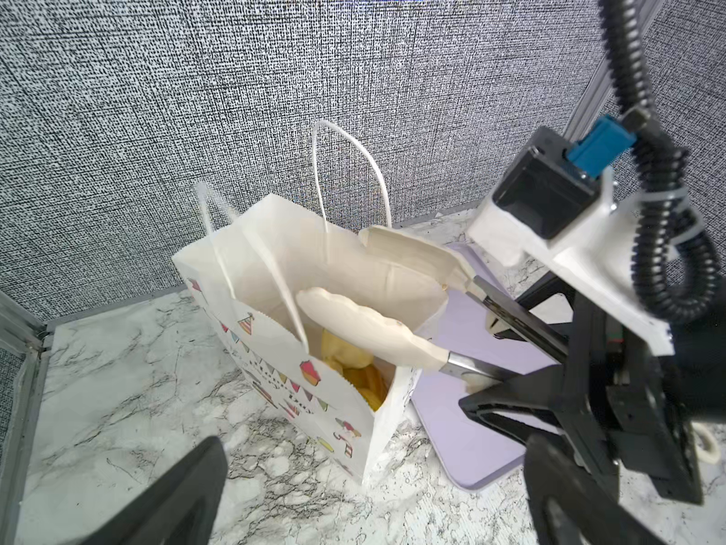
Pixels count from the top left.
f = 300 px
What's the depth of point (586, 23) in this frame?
roughly 591 mm

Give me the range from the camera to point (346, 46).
roughly 456 mm

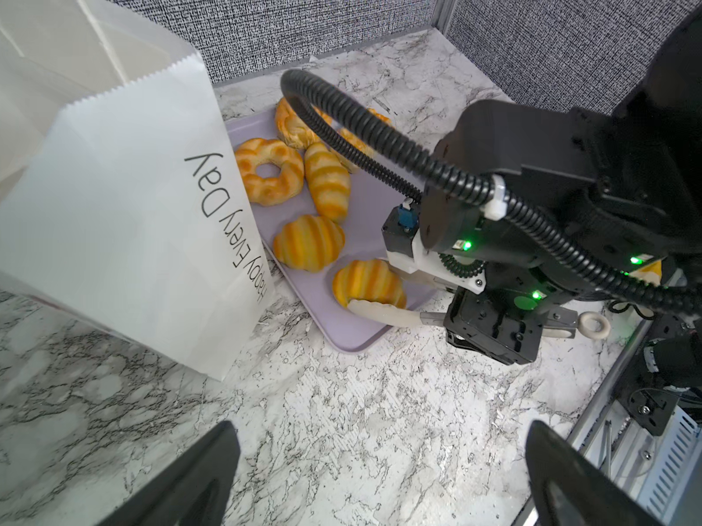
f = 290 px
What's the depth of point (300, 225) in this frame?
roughly 368 mm

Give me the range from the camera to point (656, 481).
roughly 323 mm

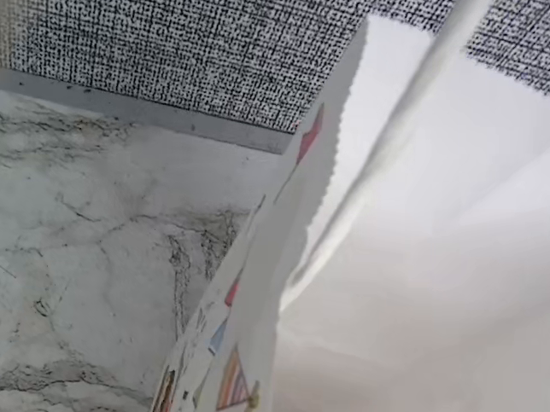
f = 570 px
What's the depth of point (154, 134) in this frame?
roughly 437 mm

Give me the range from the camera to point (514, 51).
roughly 460 mm

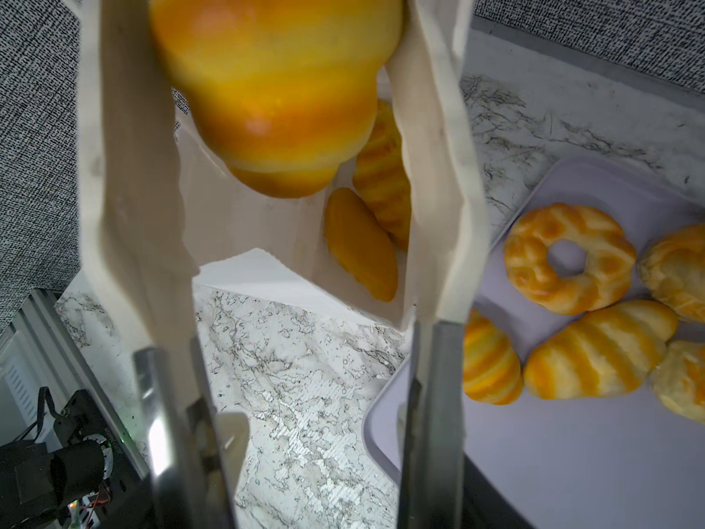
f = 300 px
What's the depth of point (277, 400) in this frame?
roughly 364 mm

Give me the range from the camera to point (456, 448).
roughly 68 mm

